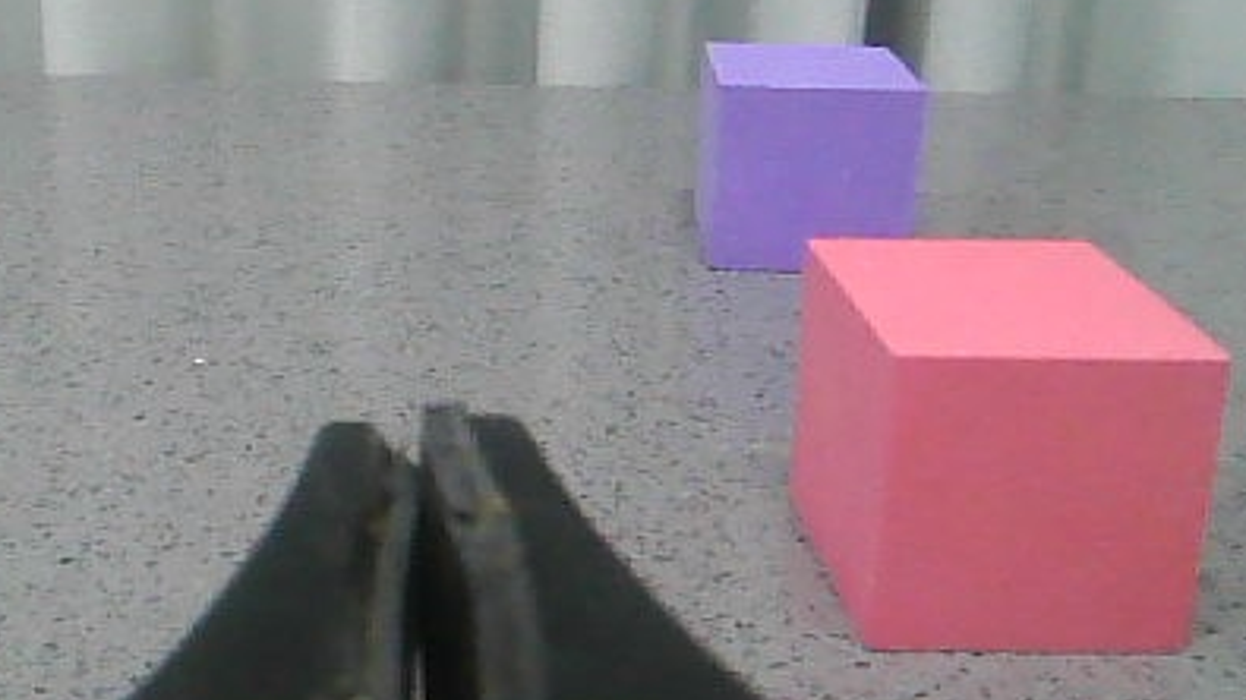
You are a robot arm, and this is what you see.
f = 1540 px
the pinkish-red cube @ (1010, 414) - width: 8.1 cm.
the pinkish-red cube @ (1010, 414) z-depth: 27.8 cm.
